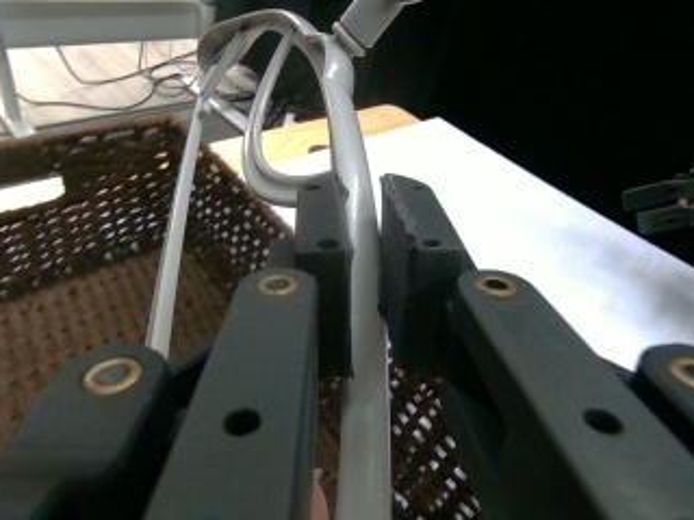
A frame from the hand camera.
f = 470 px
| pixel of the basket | (5,282) |
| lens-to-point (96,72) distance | 209 centimeters |
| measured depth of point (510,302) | 8 centimeters |
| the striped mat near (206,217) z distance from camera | Not found |
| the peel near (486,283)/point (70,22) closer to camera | Not found |
